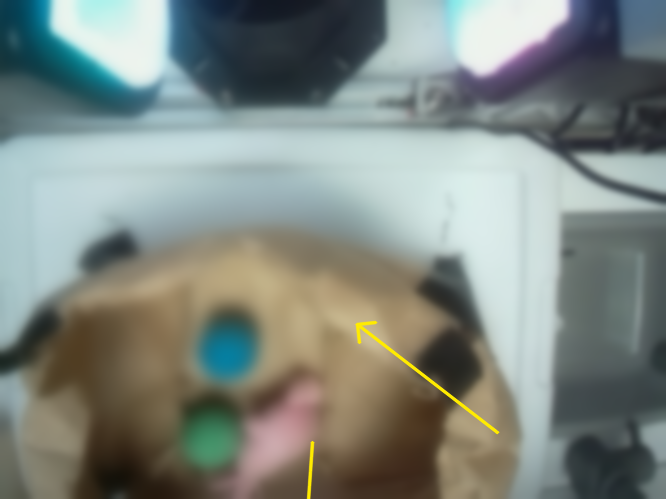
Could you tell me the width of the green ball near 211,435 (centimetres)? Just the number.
4

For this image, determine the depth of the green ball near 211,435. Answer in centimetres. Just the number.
25

